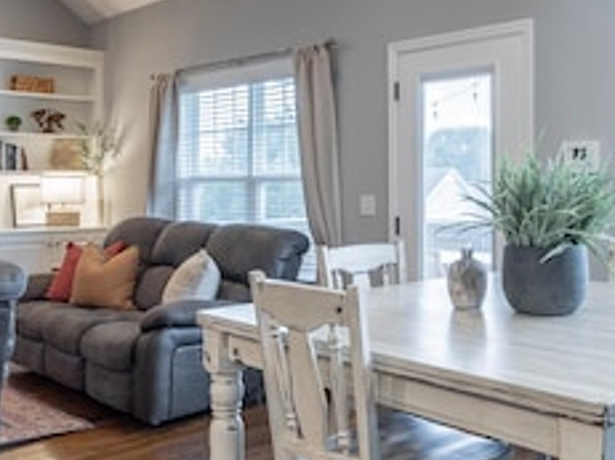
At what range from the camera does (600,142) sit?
340 cm

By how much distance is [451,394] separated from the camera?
5.48 feet

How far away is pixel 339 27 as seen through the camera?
4.73 meters

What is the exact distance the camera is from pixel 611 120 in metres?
3.36

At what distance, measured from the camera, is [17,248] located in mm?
6914

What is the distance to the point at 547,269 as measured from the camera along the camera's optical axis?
2.12 metres

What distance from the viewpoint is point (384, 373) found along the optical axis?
180cm

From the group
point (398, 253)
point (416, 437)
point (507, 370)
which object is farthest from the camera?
point (398, 253)

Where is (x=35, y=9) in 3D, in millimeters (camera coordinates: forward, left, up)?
(7082, 2248, 1913)

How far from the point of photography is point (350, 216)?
477 centimetres

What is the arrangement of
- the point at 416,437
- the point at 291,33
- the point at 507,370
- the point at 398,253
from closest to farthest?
the point at 507,370
the point at 416,437
the point at 398,253
the point at 291,33

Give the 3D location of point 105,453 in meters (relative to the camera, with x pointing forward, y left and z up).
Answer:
(3.86, 0.87, -1.00)

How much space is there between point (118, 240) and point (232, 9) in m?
1.81

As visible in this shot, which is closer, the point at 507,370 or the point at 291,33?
the point at 507,370

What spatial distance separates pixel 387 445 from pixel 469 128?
7.77 feet

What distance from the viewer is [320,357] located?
194cm

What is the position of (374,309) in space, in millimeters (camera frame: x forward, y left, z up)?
(2402, -217, -237)

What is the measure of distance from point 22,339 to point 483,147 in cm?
311

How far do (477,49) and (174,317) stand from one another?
206 centimetres

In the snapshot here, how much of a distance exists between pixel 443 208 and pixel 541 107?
33.5 inches

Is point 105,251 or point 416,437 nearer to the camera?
point 416,437

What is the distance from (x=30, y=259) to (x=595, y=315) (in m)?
5.68

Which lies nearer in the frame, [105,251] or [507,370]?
[507,370]
